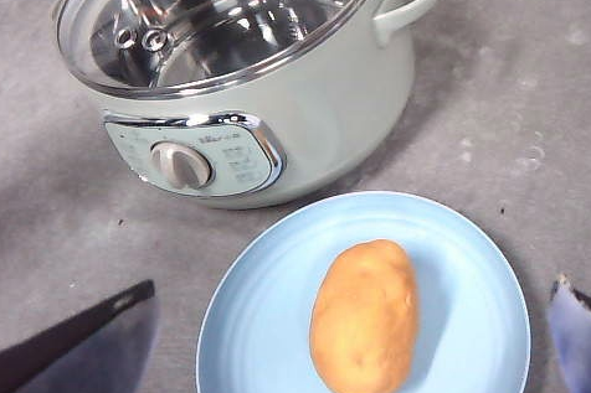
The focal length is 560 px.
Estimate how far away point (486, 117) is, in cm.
44.3
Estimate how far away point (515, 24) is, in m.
0.500
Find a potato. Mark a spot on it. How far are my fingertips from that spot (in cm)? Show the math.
Where the fingertips would meet: at (355, 295), depth: about 13.4 cm
Potato: at (364, 320), depth: about 30.0 cm
Forward = object depth - fingertip depth = 30.0 - 13.4 = 16.6 cm
Right of the fingertips: about 0.4 cm
Down from the fingertips: about 4.5 cm
Distance = sqrt(forward^2 + right^2 + down^2) = sqrt(16.6^2 + 0.4^2 + 4.5^2) = 17.2 cm
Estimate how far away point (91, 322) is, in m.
0.104
